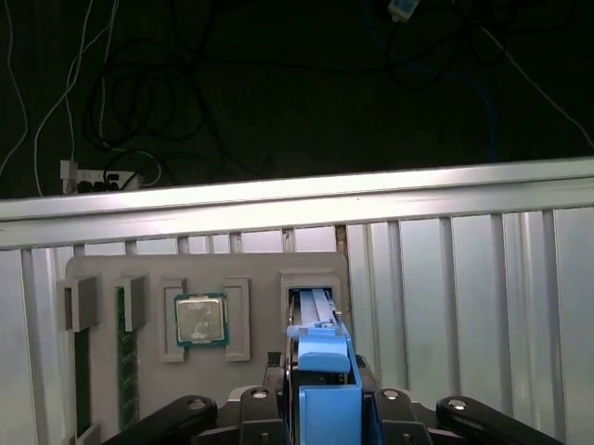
Seen from the camera, the point at (x=244, y=127) lies at a depth of 43.4 inches.
The depth at the grey tray at (x=251, y=269) is 10.7 inches.
Between the ribbed metal table at (x=463, y=307) and the disk at (x=324, y=366), the lens is nearest to the disk.
The point at (x=509, y=178) appears at a camera distance of 10.9 inches.
The ribbed metal table at (x=463, y=307) lies at a distance from the grey tray at (x=251, y=269) of about 6.5 inches.
From the look of it, the point at (x=189, y=57) is 43.2 inches from the camera.
